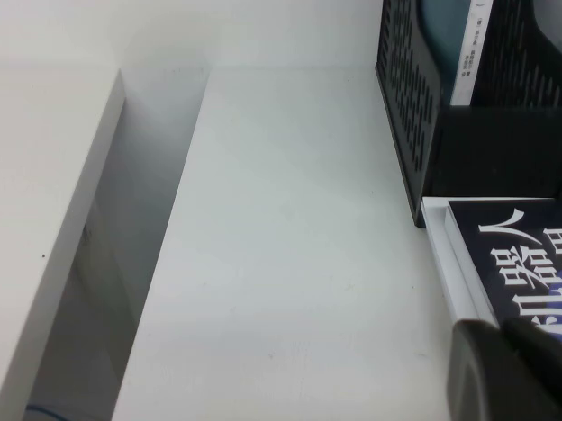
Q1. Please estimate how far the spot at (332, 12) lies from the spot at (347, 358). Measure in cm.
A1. ~38.7 cm.

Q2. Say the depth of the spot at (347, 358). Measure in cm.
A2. ~30.2 cm.

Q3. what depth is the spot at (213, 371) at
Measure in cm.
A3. ~29.5 cm.

